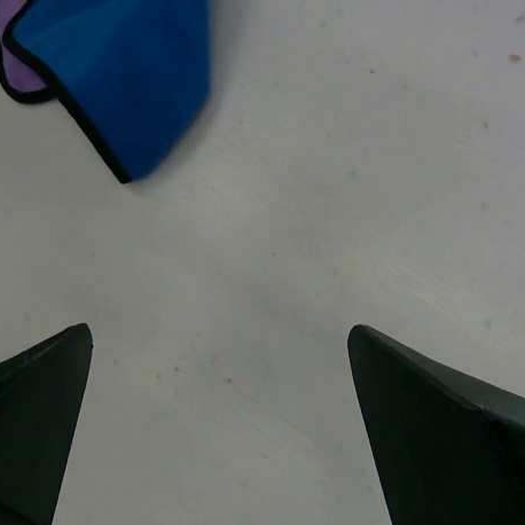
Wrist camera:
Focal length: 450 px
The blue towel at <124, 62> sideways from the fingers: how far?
2.4 in to the left.
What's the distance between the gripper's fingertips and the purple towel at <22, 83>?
12.8 in.
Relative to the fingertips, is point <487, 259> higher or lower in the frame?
Higher.
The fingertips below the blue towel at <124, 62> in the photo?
Yes.
